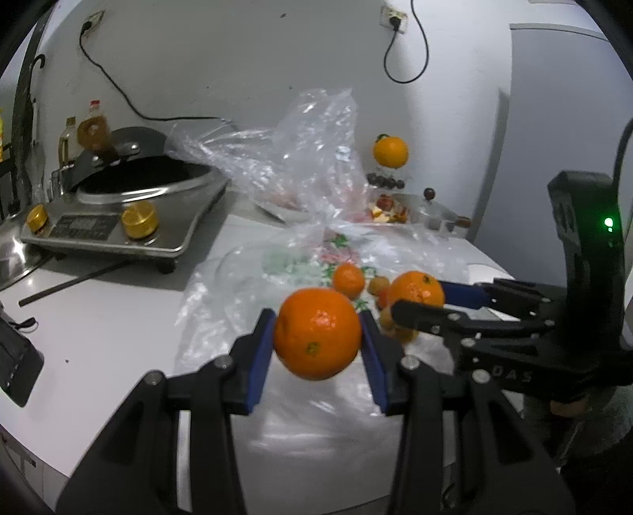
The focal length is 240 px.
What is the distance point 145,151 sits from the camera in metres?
0.325

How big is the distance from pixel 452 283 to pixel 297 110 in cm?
28.8

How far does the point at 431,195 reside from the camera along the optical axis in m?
0.481

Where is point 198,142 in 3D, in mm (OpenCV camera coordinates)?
(-211, -207, 368)

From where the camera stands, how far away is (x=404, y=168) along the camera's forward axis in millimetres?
725

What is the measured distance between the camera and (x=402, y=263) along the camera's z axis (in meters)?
0.328

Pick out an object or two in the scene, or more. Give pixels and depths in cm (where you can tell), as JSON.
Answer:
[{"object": "orange mandarin", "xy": [317, 333], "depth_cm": 9.4}, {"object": "induction cooker", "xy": [119, 222]}, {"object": "clear plastic bag", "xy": [277, 277]}]

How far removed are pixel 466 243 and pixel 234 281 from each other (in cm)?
56.5

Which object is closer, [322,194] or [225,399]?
[225,399]

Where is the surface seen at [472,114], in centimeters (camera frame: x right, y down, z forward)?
(60.0, -53.8, 65.9)

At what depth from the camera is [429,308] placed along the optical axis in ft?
0.433

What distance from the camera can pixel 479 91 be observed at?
61.1 cm

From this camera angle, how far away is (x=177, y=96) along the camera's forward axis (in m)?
0.469

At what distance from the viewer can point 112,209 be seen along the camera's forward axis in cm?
22.2

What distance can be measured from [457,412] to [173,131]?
0.493m

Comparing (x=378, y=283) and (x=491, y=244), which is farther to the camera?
(x=491, y=244)

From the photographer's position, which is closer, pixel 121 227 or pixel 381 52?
pixel 121 227

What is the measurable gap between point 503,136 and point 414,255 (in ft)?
2.909
